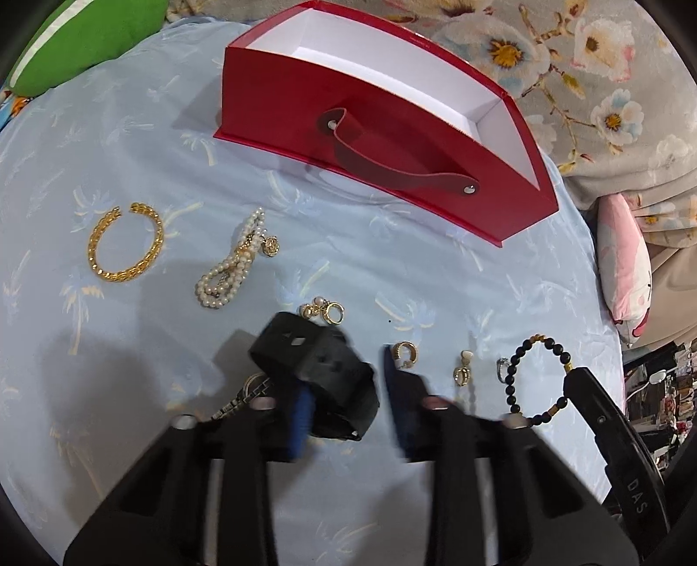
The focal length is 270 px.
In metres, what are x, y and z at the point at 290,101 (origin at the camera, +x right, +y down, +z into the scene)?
(-0.042, -0.132, 0.160)

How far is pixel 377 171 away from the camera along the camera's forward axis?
17.5cm

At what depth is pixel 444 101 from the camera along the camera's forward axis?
33.7 centimetres

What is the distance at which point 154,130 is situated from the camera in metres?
0.167

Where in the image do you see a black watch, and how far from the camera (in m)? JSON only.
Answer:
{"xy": [318, 370], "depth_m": 0.094}

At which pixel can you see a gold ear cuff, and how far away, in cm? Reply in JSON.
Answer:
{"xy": [404, 353], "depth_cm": 17.9}

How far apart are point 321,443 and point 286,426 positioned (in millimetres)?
81

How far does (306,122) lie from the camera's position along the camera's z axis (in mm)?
179

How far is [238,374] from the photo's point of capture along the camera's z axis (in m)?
0.135

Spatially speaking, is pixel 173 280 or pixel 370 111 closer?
pixel 173 280

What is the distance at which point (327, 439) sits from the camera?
138 millimetres

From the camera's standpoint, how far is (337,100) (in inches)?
6.16

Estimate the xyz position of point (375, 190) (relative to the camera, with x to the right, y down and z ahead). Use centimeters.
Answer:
(2.4, -8.3, 23.1)

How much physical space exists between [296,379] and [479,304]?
0.197 meters

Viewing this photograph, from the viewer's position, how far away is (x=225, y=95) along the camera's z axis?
15.4cm

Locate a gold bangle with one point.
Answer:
[124,244]

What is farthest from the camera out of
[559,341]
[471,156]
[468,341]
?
[559,341]

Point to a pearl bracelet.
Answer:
[235, 266]

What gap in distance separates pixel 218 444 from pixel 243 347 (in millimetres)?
80

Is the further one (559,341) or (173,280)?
(559,341)

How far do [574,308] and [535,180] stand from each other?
0.253m

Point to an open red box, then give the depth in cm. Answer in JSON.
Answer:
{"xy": [392, 144], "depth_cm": 18.7}
